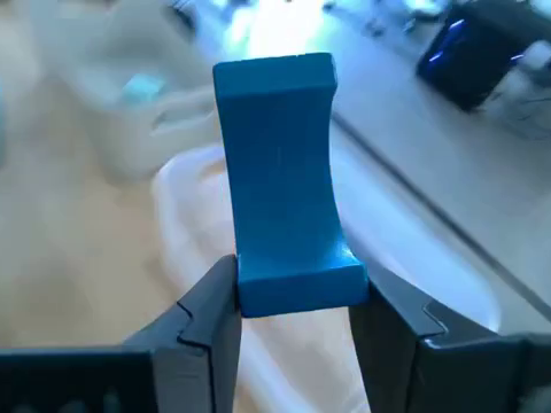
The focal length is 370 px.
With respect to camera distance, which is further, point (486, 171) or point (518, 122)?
point (518, 122)

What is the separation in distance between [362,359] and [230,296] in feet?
0.113

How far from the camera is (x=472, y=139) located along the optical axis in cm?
232.2

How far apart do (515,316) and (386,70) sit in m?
1.782

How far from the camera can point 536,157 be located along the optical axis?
2.385 metres

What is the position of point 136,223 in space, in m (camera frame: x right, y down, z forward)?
(-0.112, 0.013, 0.293)

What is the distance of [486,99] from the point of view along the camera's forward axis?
2562 mm

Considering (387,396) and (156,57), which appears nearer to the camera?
(387,396)

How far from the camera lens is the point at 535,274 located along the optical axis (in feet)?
5.587

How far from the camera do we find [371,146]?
6.595ft

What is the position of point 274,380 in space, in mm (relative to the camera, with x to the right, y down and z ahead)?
(-1, 117, 250)

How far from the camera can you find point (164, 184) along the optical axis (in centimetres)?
23.2

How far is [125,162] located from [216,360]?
0.264 metres

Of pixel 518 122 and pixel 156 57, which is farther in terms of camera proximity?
pixel 518 122

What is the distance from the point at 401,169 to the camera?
1947mm

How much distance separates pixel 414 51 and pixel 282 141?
10.754 feet

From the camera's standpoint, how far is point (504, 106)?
2.718 metres

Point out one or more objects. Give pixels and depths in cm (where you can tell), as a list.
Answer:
- white bin (226,224)
- dark blue bar block (284,182): 9.4 cm
